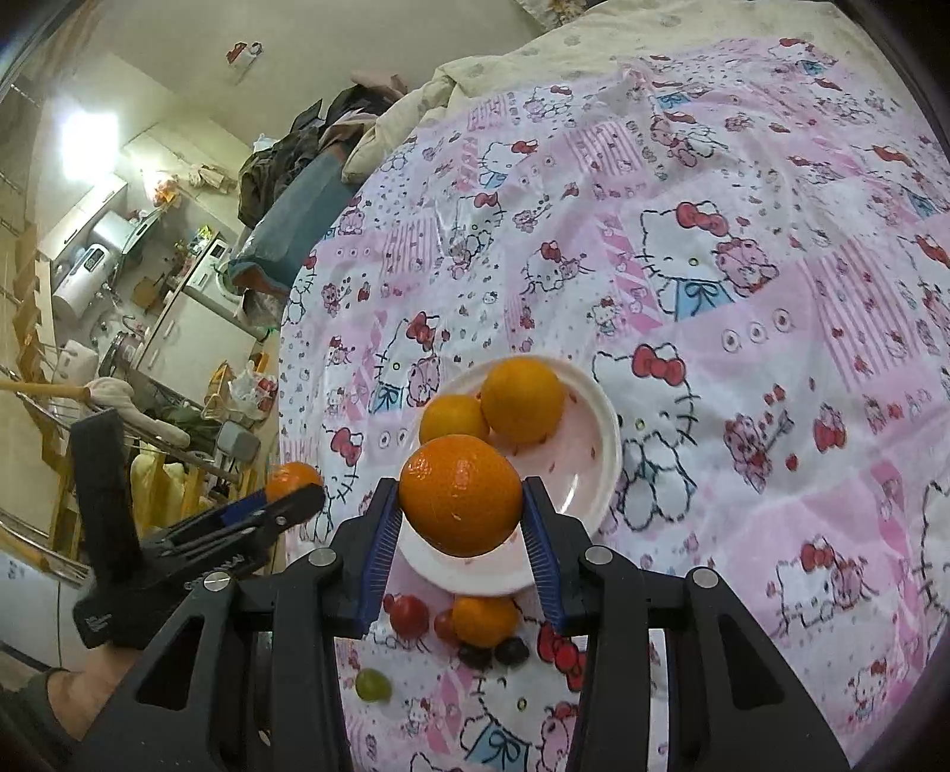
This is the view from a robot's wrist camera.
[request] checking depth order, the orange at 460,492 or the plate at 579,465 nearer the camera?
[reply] the orange
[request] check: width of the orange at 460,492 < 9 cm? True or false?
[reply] true
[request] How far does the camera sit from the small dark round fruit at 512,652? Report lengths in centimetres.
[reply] 20.7 cm
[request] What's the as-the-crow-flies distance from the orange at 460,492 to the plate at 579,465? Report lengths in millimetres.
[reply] 173 mm
